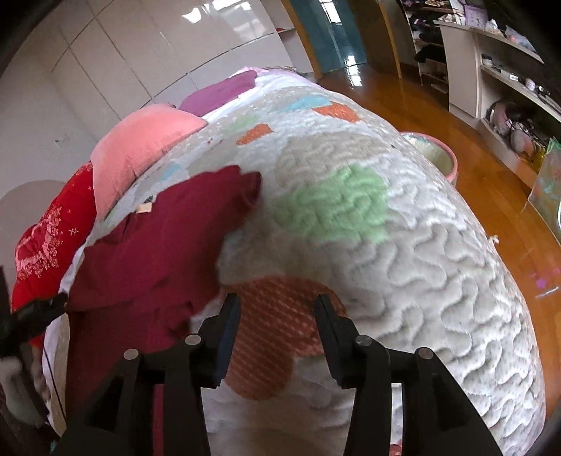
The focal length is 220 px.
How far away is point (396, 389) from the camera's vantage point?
0.270 feet

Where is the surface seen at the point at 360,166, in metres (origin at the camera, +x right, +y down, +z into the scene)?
(0.077, -0.070, 0.181)

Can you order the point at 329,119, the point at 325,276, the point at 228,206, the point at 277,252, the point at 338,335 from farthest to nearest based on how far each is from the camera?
the point at 329,119 > the point at 228,206 > the point at 277,252 > the point at 325,276 > the point at 338,335

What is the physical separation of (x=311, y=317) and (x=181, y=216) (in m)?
0.157

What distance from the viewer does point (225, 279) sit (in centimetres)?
17.0

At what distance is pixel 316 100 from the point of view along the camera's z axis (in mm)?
323

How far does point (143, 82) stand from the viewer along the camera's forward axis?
4.136ft

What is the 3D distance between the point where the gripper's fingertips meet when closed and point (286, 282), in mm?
19

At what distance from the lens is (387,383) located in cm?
5.1

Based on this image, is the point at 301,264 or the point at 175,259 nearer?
the point at 301,264

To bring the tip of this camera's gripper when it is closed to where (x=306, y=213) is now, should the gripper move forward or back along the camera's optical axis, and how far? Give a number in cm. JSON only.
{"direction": "forward", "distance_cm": 4.3}

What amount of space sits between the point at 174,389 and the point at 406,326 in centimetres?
11.7

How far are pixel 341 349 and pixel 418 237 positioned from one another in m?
0.097

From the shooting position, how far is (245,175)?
21.6 cm

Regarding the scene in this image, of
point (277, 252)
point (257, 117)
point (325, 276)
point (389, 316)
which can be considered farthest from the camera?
point (257, 117)

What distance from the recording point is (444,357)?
0.260ft

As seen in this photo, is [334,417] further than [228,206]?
No

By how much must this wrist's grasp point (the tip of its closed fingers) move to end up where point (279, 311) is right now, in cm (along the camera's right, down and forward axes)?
(0.0, 0.9, 0.6)

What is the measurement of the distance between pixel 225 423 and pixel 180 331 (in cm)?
8.3

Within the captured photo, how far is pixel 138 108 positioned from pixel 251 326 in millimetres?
2273

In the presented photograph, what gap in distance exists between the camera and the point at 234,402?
0.366ft

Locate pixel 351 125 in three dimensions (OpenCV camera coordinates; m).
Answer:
(0.096, -0.150, 0.238)

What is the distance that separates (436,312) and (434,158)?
0.621m

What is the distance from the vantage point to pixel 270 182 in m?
0.215

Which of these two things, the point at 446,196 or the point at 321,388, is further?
the point at 446,196

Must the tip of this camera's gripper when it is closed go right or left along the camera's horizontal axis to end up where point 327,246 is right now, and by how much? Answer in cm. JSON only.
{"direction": "right", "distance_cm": 3.4}

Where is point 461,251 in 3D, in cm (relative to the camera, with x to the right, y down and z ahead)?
(12.3, 0.7, 10.5)
